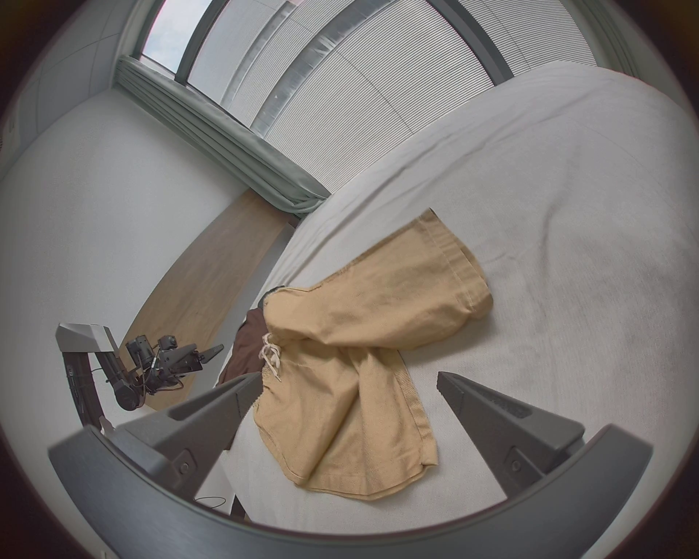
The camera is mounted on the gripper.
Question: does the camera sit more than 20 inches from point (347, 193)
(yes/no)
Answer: Yes

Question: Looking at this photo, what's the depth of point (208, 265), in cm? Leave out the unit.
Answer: 88.1

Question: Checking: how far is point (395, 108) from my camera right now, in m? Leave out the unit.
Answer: 0.806

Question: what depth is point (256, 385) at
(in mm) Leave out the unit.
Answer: 83

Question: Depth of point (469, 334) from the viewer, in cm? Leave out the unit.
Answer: 16.4

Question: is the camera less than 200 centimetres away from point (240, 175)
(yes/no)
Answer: Yes

